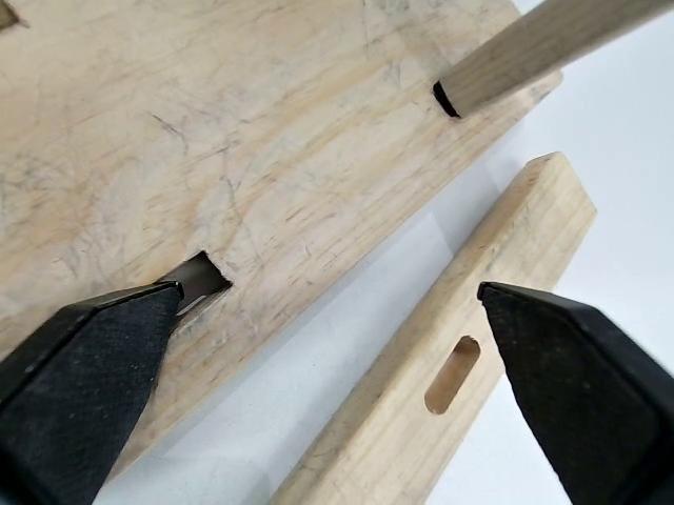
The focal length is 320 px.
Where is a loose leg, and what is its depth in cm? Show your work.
Pixel: (463, 389)
Opposite edges: (405, 322), (493, 388)
Apparent span = √((493 - 405)² + (388 - 322)²) = 110 px
True span ≈ 4.2 cm
Distance = focal length · true span / apparent span = 320 · 4.2 / 110 = 12.2 cm
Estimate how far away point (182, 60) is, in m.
0.109
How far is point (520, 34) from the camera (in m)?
0.113
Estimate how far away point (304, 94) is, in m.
0.110
